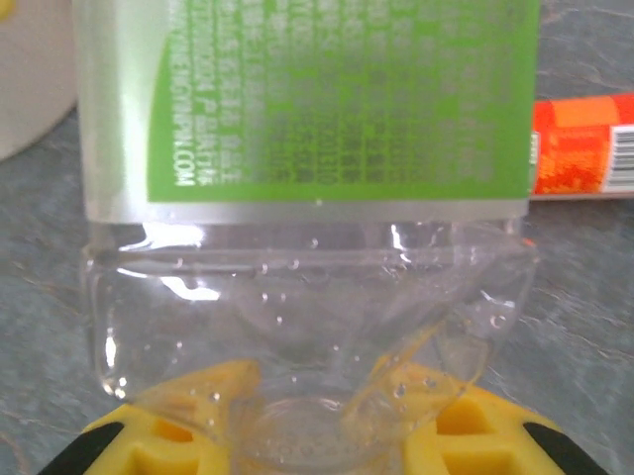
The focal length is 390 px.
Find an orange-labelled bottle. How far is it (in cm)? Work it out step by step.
Pixel: (584, 143)
Opposite edges: (582, 97), (582, 196)
Size in pixels = 196 - 97 = 99 px
Actual size: about 5.4 cm
Distance = focal length * actual size / size in pixels = 390 * 5.4 / 99 = 21.3 cm
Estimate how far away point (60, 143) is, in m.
0.377
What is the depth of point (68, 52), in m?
0.380
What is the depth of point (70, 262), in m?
0.313
